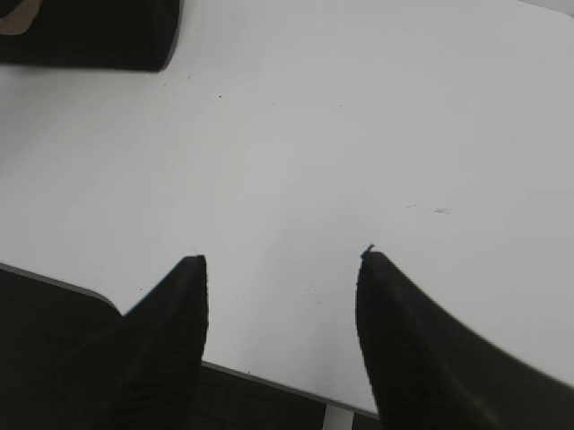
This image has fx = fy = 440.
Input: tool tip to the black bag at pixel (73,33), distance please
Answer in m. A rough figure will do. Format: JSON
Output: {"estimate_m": 0.39}
